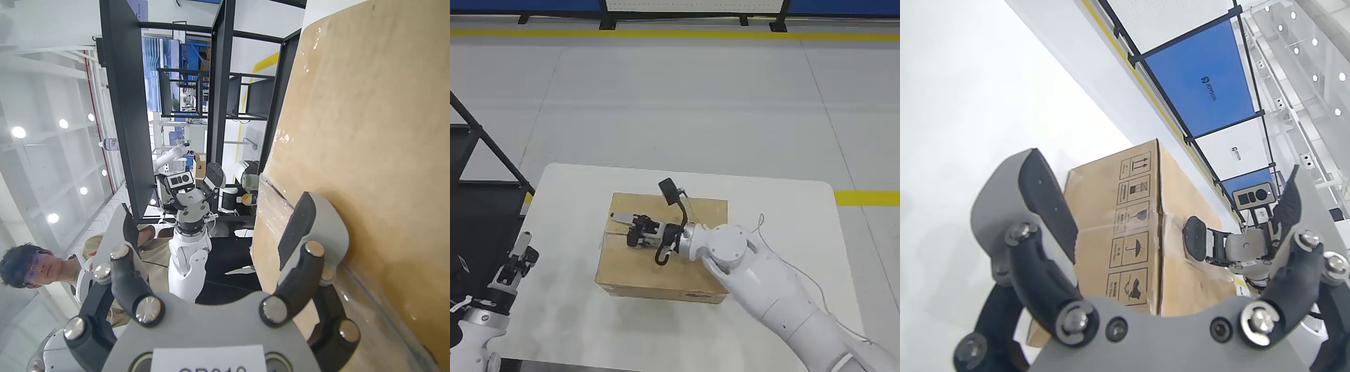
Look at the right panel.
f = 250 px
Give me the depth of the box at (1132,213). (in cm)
30.7

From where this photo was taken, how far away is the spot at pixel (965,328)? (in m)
0.264

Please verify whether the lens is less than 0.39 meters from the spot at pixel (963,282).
yes

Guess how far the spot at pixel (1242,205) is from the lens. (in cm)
38.6

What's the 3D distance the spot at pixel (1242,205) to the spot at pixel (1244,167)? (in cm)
390.2

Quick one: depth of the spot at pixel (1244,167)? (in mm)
3846

